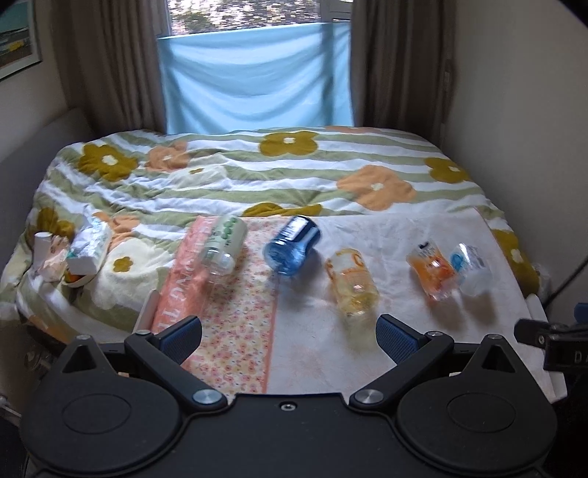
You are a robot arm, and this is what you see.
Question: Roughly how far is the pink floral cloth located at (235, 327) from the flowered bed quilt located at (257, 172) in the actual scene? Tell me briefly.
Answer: About 76.2 cm, straight-line.

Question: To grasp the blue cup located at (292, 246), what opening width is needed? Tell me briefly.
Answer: Probably around 5.9 cm.

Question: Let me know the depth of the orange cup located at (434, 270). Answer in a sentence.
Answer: It's 36.7 cm away.

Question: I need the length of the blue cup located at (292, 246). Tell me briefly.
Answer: around 10.0 cm

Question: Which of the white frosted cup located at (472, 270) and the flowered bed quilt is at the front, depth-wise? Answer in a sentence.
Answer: The white frosted cup is in front.

